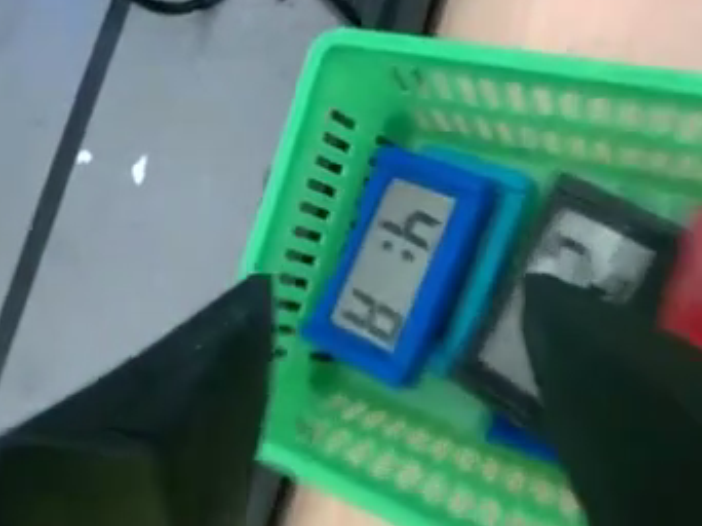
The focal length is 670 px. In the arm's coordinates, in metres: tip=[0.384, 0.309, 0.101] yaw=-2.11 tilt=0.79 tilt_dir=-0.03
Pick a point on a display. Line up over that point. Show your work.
Display: at (380, 309)
Where the gripper would land: (495, 332)
Offset right in the image ~ -0.030 m
Offset up in the image ~ 0.008 m
Image right, in the arm's axes = (cos(yaw), sin(yaw)) = (cos(-2.11), sin(-2.11)) = (-0.513, -0.858)
Image up, in the arm's axes = (-sin(yaw), cos(yaw)) = (0.858, -0.513)
Move = offset right * image right + offset up * image up = -0.030 * (-0.513, -0.858) + 0.008 * (0.858, -0.513) = (0.022, 0.022) m
Target = tip + move = (0.384, 0.309) + (0.022, 0.022) = (0.406, 0.331) m
Distance to move = sqrt(0.022**2 + 0.022**2) = 0.031 m
Lined up before the move (within 0.02 m)? 0.031 >= 0.02, so no
